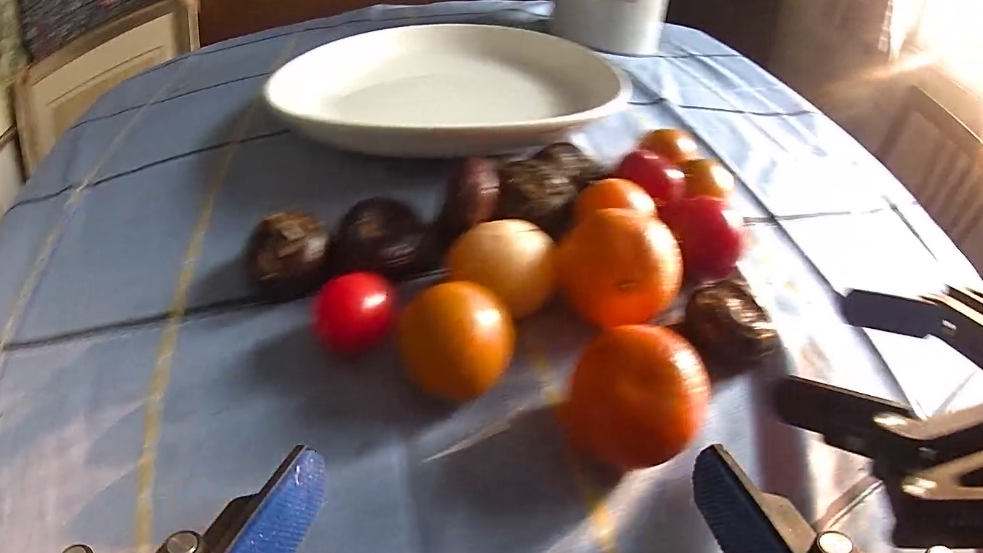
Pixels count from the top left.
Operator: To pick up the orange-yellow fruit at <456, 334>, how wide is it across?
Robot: 0.037 meters wide.
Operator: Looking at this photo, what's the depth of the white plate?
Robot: Its depth is about 0.301 meters.
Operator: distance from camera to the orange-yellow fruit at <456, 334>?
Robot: Approximately 0.132 meters.
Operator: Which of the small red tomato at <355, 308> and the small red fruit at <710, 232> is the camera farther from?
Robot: Looks like the small red fruit.
